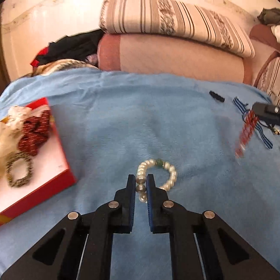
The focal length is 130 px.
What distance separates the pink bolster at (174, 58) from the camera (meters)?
approx. 0.461 m
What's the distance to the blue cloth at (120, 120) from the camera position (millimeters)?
approx. 243 mm
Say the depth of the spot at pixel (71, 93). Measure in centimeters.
approx. 30.8 cm
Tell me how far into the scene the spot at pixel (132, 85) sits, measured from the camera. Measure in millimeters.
approx. 340 mm
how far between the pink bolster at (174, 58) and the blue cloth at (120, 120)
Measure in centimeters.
approx. 41.6 cm
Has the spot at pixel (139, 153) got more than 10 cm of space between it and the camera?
yes
